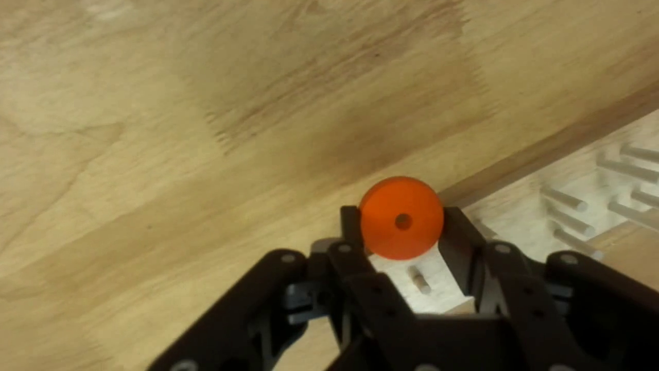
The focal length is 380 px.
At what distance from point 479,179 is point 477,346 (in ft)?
0.448

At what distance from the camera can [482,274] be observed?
122 mm

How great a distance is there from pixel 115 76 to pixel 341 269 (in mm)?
137

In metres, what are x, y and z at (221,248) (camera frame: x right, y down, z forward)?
(-0.058, 0.032, 0.200)

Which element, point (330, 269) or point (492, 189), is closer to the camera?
point (330, 269)

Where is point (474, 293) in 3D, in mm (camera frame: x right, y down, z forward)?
(51, 37, 134)

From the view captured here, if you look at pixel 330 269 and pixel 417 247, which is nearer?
pixel 330 269

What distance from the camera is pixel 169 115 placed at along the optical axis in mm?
178

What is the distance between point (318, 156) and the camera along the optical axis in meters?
0.192

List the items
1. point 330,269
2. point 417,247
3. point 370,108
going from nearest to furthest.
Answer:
point 330,269 < point 417,247 < point 370,108

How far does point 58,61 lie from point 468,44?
189 millimetres

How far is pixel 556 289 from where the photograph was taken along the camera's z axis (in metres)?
0.115

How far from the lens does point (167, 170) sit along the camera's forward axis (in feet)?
0.606

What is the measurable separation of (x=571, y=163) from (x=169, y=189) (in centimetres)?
20.9

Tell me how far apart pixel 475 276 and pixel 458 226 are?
2.1 centimetres

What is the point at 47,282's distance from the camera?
193 millimetres

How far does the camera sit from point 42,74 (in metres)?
0.167

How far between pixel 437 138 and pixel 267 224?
10.0cm

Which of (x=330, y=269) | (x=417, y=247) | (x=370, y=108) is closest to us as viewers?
(x=330, y=269)

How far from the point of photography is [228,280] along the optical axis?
20.6 cm

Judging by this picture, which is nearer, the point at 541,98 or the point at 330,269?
the point at 330,269

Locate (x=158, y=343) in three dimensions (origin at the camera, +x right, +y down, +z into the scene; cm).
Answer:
(-9.6, 8.7, 21.1)

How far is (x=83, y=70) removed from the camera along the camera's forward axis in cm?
16.8
